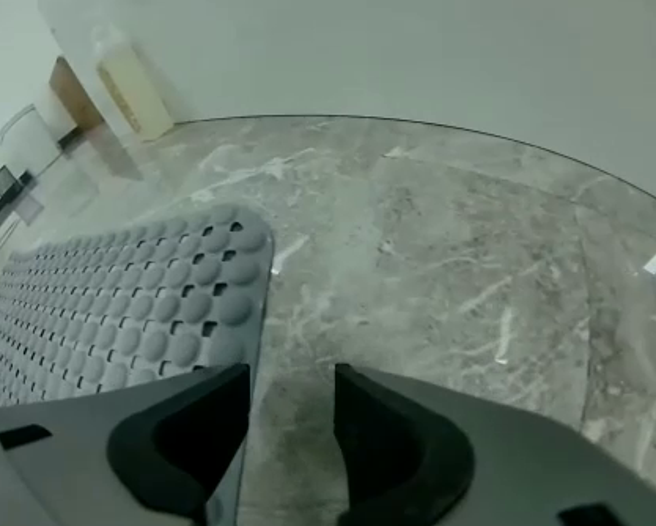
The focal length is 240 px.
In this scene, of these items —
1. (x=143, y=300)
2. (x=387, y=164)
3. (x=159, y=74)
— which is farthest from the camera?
(x=159, y=74)

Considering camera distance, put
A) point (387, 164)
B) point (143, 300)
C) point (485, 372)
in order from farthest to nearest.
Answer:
point (387, 164) > point (143, 300) > point (485, 372)

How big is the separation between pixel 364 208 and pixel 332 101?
186 mm

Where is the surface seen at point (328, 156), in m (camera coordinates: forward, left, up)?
(0.223, -0.002, 0.105)

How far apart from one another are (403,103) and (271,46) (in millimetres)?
179

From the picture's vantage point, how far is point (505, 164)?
0.182 meters

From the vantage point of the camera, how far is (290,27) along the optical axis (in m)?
0.197

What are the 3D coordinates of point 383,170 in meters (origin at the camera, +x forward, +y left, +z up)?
(0.198, -0.049, 0.079)

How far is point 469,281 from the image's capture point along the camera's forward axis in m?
0.130

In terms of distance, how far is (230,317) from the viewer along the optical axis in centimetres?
13.5

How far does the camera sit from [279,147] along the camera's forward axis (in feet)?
0.824

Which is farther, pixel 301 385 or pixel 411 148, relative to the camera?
pixel 411 148

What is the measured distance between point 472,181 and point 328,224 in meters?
0.123

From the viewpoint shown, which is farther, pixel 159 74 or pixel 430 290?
pixel 159 74

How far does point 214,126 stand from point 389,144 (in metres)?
0.306

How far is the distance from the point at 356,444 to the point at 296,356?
53 mm

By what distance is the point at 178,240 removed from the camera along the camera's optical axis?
180 millimetres

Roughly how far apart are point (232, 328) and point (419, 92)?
281 mm

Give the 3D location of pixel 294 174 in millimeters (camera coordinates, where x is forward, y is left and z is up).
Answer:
(214, 30, 84)

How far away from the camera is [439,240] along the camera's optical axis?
0.149m

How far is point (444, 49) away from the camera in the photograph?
0.550ft

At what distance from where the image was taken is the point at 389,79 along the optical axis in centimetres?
21.5

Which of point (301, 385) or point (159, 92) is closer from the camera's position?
point (301, 385)
